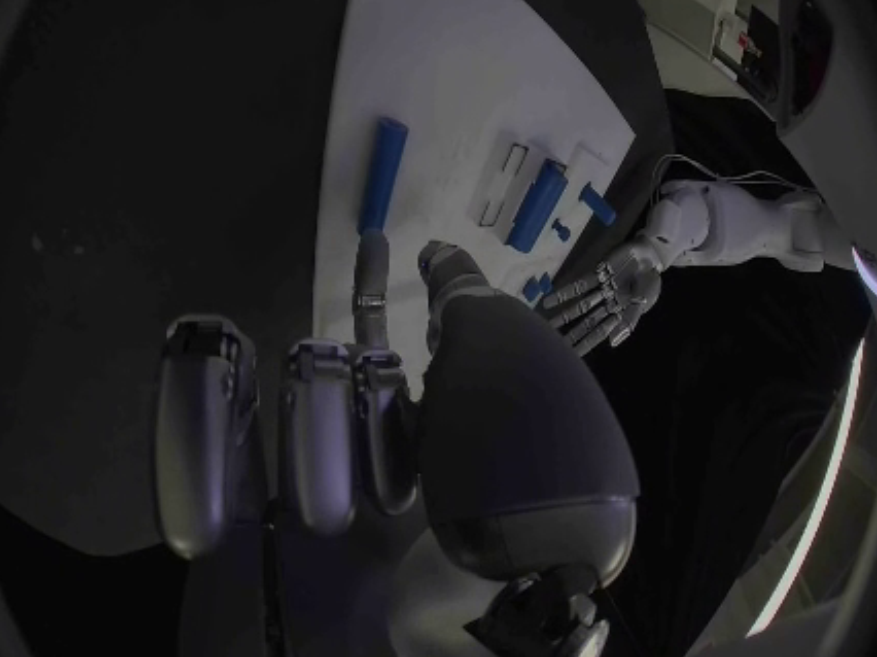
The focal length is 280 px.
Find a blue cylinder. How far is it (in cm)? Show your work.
Location: (544, 194)
Edges: (515, 246), (559, 167)
Apparent size = √((559 - 515)² + (246 - 167)²) = 90 px
Real size ≈ 6.2 cm
Depth = focal length × real size / apparent size = 280 × 6.2 / 90 = 19.3 cm
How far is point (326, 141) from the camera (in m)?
0.11
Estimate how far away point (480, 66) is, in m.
0.13
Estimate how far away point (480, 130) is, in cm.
15.5
